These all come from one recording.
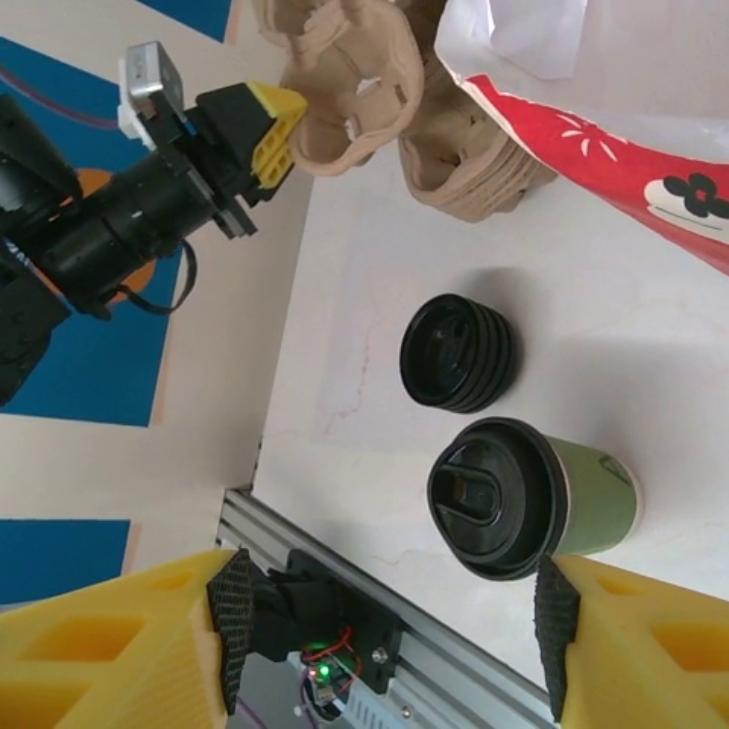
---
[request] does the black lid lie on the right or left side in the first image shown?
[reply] right
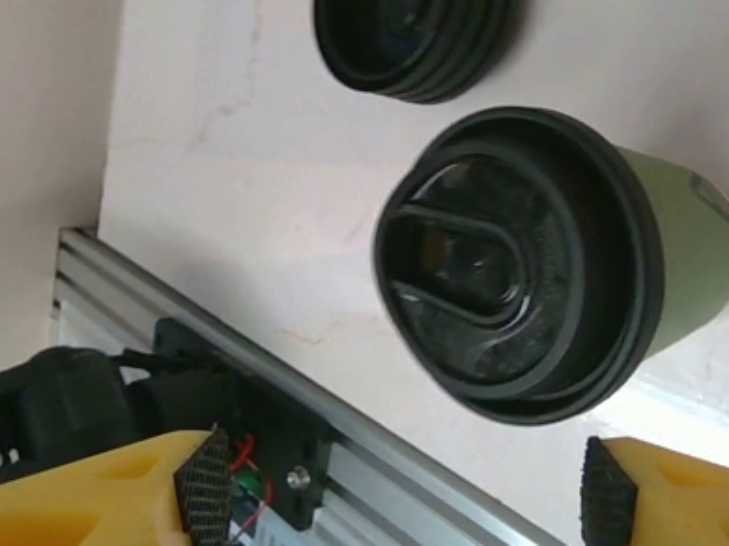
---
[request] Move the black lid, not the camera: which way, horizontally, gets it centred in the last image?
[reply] left
